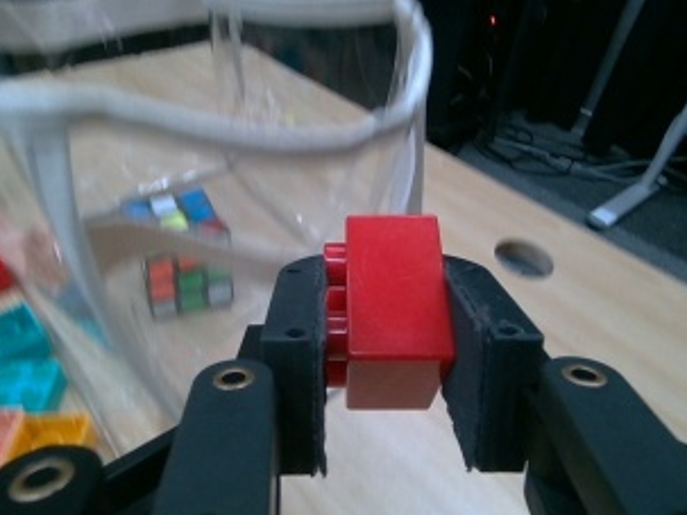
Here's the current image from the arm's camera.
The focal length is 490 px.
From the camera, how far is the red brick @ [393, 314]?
approx. 3.6 in
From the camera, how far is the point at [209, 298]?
approx. 13.0 in
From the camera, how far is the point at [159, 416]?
approx. 10.7 in
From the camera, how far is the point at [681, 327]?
approx. 14.6 in
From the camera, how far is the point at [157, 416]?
approx. 10.7 in
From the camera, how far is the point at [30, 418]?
approx. 9.4 in
